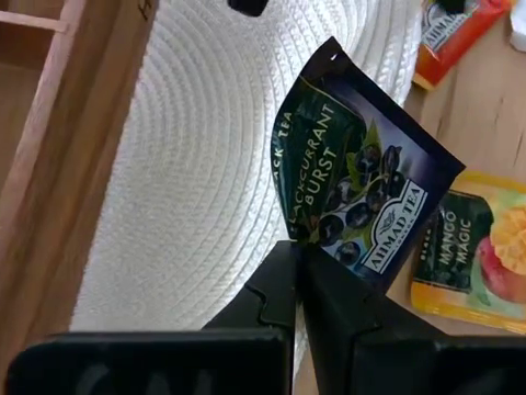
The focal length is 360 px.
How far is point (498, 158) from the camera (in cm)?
16.0
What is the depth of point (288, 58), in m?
0.173
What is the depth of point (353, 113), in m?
0.100
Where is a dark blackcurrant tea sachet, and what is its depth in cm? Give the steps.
Position in the image: (366, 171)
Edge pixels: (305, 241), (393, 102)
Apparent span = √((393 − 305)² + (241 − 102)²) = 165 px
True span ≈ 4.9 cm
Distance = focal length × true span ÷ apparent span = 360 × 4.9 ÷ 165 = 10.7 cm
